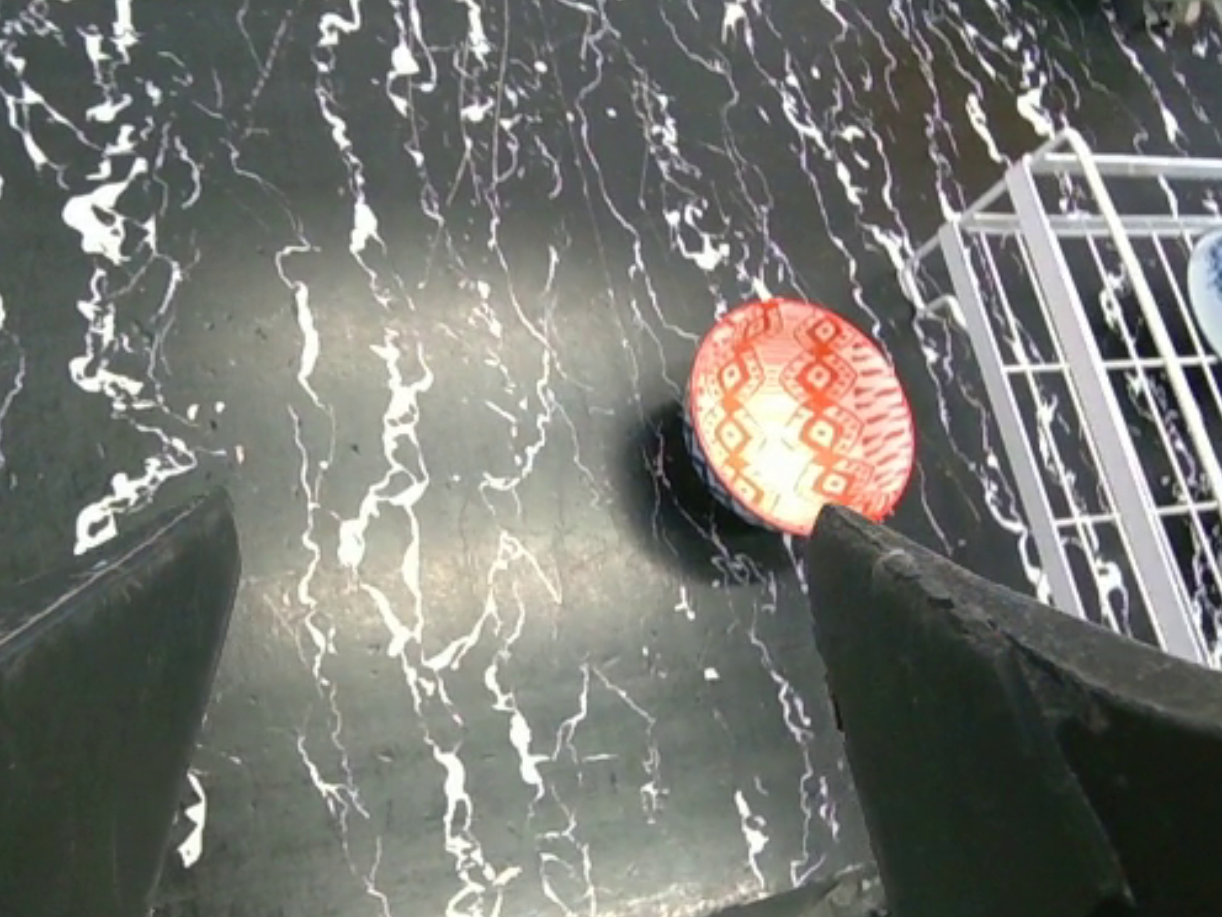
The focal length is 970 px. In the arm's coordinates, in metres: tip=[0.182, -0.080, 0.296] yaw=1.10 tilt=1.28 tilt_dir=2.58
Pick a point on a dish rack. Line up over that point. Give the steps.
Dish rack: pixel (1146, 565)
Where the gripper would land: (328, 688)
Offset right in the image: about 0.344 m
Offset up in the image: about 0.055 m
Image right, in the arm's axes = (cos(yaw), sin(yaw)) = (cos(1.10), sin(1.10)) = (0.454, 0.891)
Image up, in the arm's axes = (-sin(yaw), cos(yaw)) = (-0.891, 0.454)
Move = offset right * image right + offset up * image up = 0.344 * (0.454, 0.891) + 0.055 * (-0.891, 0.454) = (0.107, 0.331) m
New position = tip + move = (0.182, -0.080) + (0.107, 0.331) = (0.289, 0.251) m
Distance to move = sqrt(0.107^2 + 0.331^2) = 0.348 m
Already lined up (within 0.02 m)? 0.348 >= 0.02, so no
